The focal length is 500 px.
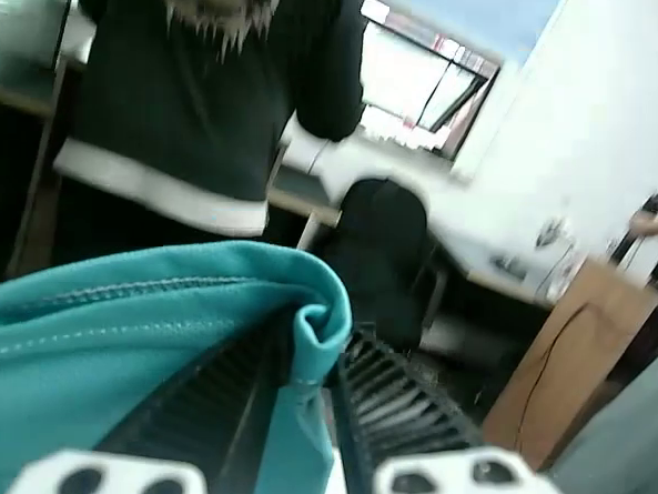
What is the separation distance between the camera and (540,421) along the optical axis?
1699 millimetres

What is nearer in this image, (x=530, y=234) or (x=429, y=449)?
(x=429, y=449)

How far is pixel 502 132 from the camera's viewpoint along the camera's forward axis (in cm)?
223.4

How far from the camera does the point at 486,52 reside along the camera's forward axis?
2.147 metres

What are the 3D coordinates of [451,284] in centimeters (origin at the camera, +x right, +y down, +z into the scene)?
(53.4, 16.5, 218.1)

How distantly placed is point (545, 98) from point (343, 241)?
3.594 feet

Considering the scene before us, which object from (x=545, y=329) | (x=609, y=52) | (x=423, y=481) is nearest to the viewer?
(x=423, y=481)

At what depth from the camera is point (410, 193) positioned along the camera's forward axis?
84.14 inches

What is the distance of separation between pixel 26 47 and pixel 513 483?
200.9 centimetres

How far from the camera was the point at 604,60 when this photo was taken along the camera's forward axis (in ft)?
7.074

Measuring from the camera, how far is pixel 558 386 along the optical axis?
1669mm

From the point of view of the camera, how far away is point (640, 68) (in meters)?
2.171

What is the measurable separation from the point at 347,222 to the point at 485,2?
42.43 inches

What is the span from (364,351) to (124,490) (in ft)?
0.196

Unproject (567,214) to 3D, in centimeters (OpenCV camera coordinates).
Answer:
(112.9, -15.2, 236.2)

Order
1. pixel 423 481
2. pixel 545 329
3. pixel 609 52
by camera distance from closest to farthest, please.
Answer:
pixel 423 481
pixel 545 329
pixel 609 52

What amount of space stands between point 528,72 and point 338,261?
116.2 centimetres

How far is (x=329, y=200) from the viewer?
6.112ft

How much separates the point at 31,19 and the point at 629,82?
2.353 m

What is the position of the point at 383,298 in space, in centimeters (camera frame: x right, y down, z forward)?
(22.0, 20.7, 201.7)

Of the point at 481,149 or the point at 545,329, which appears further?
the point at 481,149

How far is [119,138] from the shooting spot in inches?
32.85

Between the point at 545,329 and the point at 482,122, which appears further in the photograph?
the point at 482,122
